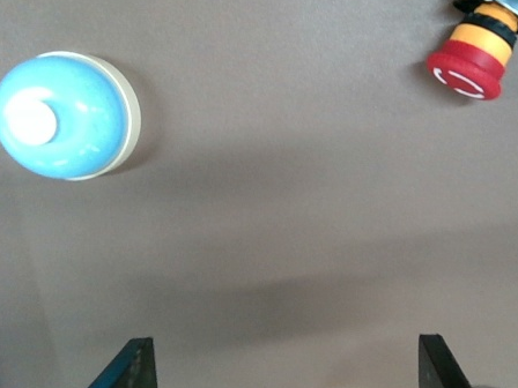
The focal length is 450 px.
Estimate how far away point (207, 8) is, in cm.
22.3
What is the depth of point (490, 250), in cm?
25.3
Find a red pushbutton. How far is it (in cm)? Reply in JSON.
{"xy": [460, 66], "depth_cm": 19.8}
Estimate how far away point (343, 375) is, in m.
0.268
